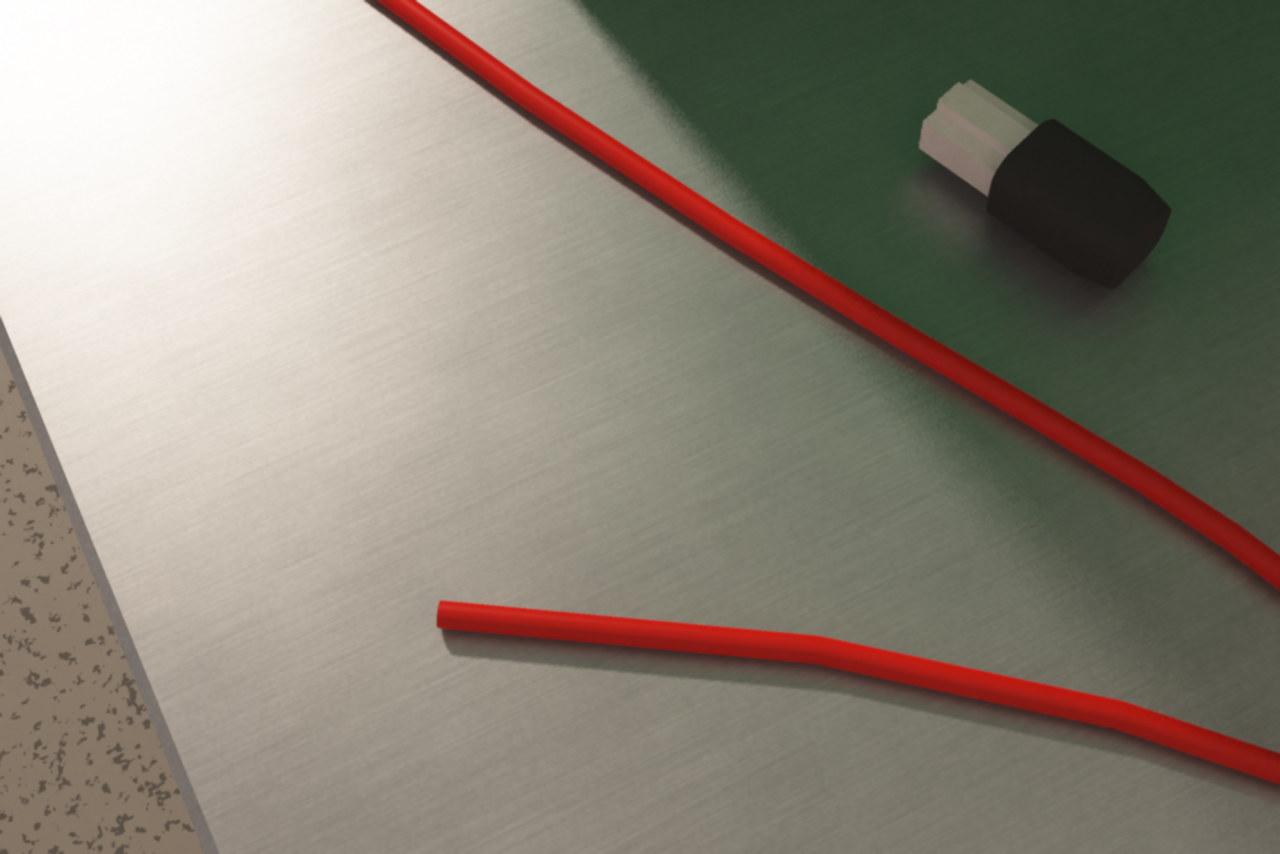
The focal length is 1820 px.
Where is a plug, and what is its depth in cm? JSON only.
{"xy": [1048, 184], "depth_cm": 27.3}
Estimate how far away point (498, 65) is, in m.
0.301
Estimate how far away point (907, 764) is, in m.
0.245
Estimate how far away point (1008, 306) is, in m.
0.280
